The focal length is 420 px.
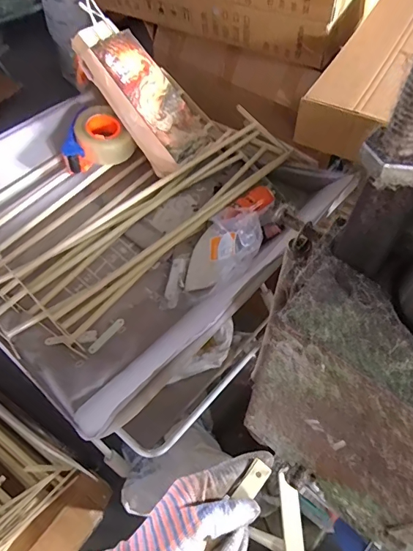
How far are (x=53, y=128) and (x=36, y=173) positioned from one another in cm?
11.2

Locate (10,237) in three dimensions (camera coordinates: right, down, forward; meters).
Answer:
(-0.418, -0.080, 0.912)

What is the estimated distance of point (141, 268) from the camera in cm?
89.0

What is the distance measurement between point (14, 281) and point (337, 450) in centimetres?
86.9

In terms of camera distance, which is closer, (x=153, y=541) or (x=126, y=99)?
(x=153, y=541)

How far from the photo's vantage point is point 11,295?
892 millimetres

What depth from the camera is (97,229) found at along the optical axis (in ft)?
3.11

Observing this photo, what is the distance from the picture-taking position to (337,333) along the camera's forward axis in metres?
0.12

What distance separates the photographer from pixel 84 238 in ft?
3.10

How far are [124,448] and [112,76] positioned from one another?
1.06m

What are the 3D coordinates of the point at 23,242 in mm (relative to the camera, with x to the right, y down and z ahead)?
(-402, -71, 939)

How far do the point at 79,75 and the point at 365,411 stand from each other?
1.12 metres

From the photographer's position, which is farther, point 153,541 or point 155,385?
point 155,385

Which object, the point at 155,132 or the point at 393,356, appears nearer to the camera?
the point at 393,356

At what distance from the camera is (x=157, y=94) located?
960 mm

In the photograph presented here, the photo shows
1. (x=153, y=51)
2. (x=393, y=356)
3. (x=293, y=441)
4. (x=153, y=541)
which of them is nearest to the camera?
(x=393, y=356)

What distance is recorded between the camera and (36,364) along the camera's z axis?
0.81 metres

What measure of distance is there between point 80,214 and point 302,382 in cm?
95.2

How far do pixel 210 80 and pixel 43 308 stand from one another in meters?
1.11

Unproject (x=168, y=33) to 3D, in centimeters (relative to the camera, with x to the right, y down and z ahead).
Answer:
(-12.8, -81.7, 146.7)

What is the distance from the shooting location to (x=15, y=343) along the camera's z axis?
838mm

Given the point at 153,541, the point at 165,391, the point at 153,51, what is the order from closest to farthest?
the point at 153,541 < the point at 165,391 < the point at 153,51

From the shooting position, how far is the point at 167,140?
95.8cm
